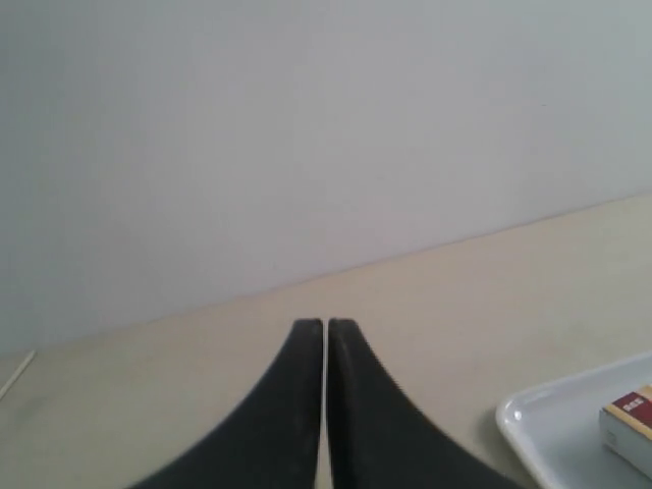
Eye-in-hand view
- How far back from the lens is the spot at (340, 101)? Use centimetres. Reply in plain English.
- The distance between the lens and the spot at (340, 101) is 59.6 centimetres.
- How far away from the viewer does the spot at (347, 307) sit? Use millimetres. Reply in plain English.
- The spot at (347, 307) lies at roughly 598 millimetres from the camera.
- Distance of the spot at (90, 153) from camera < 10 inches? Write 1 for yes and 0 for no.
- 0
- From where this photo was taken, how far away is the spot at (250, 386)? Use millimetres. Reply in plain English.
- From the lens, the spot at (250, 386) is about 498 millimetres away.
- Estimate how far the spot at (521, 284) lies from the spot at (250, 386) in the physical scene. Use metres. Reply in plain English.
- distance from the spot at (250, 386) to the spot at (521, 284) is roughly 0.309 metres
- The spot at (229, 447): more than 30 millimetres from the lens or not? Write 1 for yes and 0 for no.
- 1
